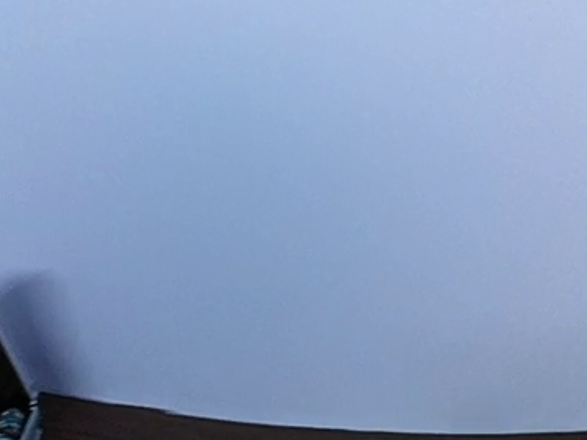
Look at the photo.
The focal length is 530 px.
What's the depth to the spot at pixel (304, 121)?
~446 millimeters
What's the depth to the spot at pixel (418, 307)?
~470 millimeters
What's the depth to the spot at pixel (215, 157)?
~487 millimeters
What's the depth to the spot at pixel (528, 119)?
~382 millimeters
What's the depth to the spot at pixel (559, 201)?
~394 millimeters
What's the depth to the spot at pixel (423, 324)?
~475 millimeters
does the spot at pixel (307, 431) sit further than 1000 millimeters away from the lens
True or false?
false
